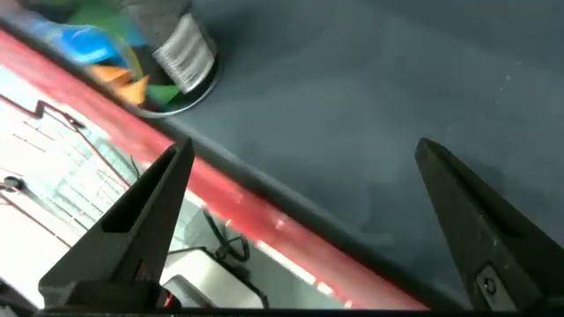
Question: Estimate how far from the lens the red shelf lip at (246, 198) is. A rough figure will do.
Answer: Depth: 15 cm.

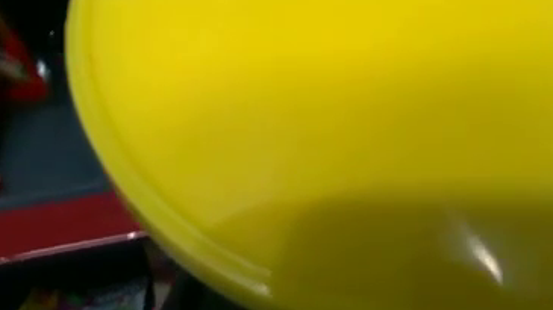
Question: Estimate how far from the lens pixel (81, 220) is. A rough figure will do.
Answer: Depth: 39 cm.

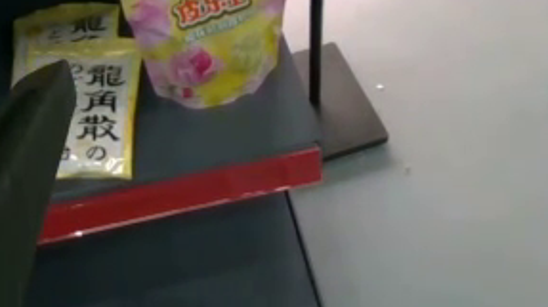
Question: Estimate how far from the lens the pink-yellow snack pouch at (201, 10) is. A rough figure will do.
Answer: Depth: 62 cm.

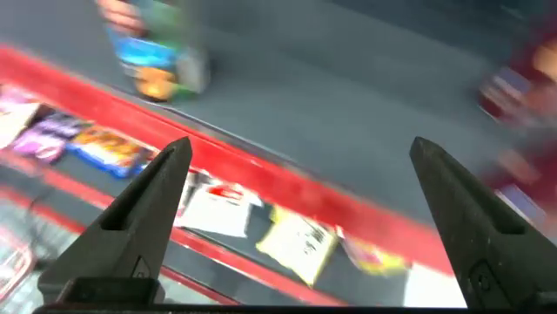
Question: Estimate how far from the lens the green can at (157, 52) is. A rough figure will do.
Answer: Depth: 21 cm.

